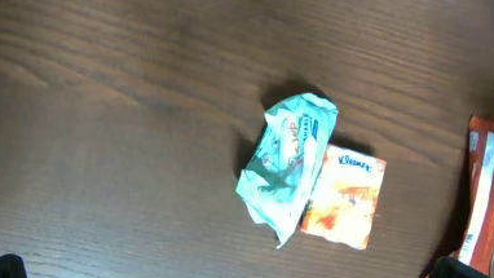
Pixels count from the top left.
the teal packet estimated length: 10.6 centimeters
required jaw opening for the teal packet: 4.8 centimeters
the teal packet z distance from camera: 30.7 centimeters
